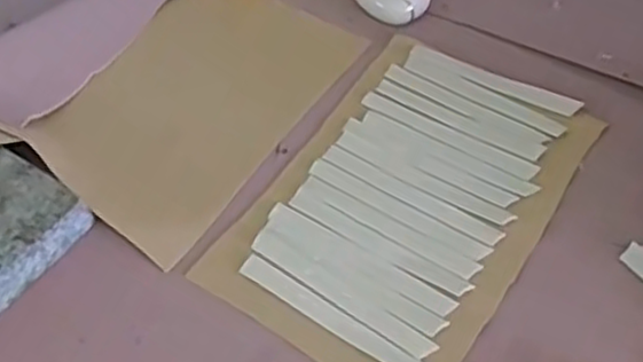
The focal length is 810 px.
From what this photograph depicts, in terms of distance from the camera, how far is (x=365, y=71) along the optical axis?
537 millimetres

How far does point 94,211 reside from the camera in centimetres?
45.7

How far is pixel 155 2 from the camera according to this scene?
0.58m

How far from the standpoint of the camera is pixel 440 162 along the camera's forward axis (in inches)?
19.32

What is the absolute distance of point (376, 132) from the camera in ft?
1.66

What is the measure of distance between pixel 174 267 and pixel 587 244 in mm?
230

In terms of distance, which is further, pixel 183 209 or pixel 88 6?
pixel 88 6

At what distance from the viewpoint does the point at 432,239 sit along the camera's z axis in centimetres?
45.6

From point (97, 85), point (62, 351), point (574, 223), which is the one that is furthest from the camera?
point (97, 85)

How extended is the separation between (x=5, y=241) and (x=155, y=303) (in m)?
0.09

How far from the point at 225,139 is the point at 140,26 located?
0.396ft

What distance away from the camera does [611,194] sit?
47.0cm

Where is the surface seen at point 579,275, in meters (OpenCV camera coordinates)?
(0.141, 0.052, 0.436)

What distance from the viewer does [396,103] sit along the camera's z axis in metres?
0.52

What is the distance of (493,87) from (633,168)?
0.10m

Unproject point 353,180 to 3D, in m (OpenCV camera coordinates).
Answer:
(0.019, 0.000, 0.484)

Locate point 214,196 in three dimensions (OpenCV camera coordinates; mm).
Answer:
(-63, 9, 477)

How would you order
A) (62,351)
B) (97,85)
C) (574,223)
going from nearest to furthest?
(62,351) → (574,223) → (97,85)

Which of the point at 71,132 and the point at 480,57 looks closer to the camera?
the point at 71,132

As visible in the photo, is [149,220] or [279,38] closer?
[149,220]

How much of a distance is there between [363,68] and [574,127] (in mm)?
142

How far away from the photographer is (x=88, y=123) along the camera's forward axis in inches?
19.72

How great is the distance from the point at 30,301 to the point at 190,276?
0.281ft
